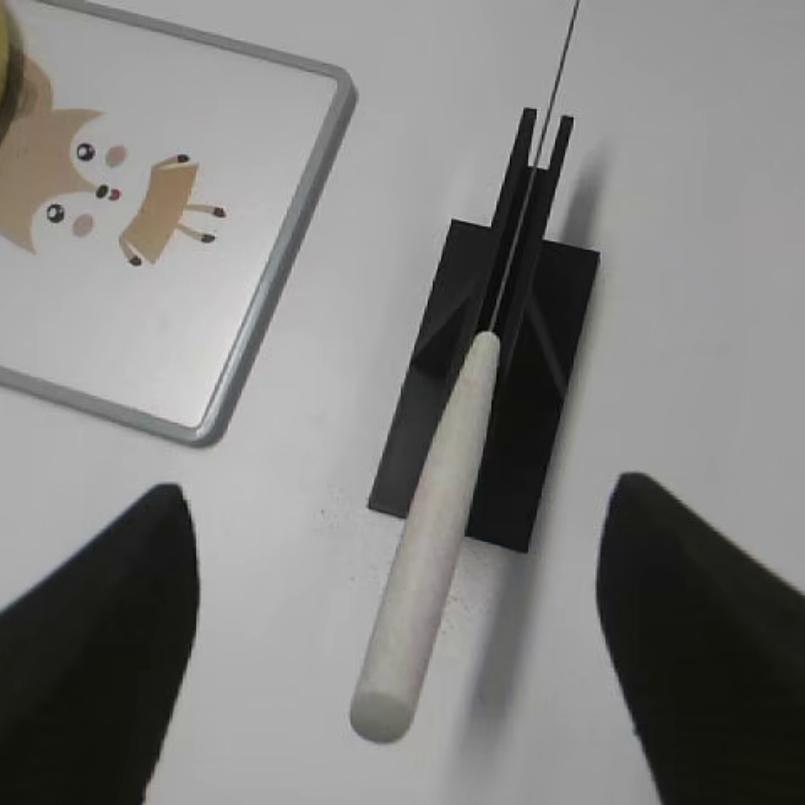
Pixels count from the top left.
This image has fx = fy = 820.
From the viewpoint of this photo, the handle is 0.24 meters away.
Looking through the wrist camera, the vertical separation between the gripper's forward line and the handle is 0.08 meters down.
